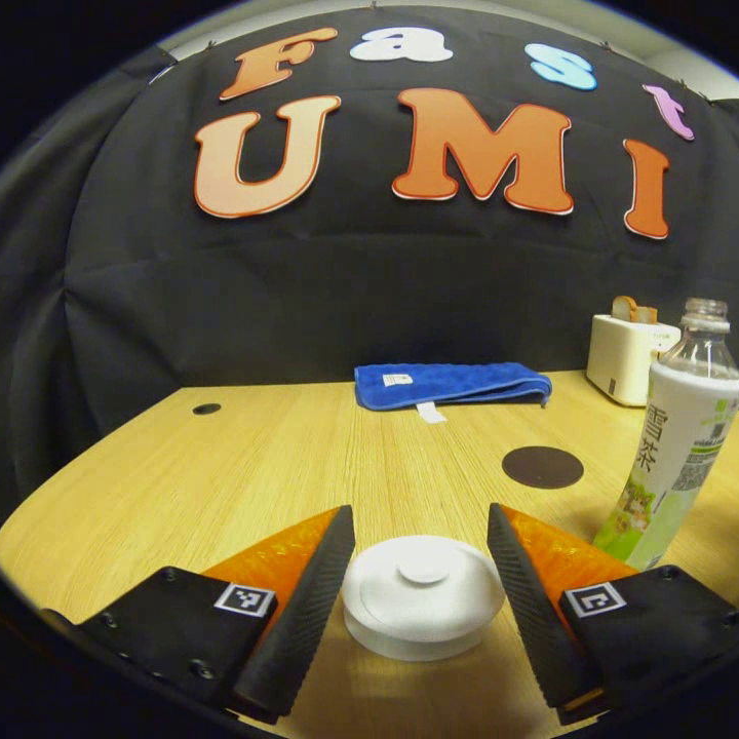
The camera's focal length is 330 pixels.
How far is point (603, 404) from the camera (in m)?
0.523
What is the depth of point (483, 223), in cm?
55.1
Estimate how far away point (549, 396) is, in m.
0.554
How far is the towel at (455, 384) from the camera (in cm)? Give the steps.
True span ~ 35.0 cm
Edges: (357, 388), (549, 381)
Span in pixels = sqrt((549 - 357)**2 + (388 - 381)**2) = 192 px
Depth = focal length * true span / span in pixels = 330 * 35.0 / 192 = 60.2 cm
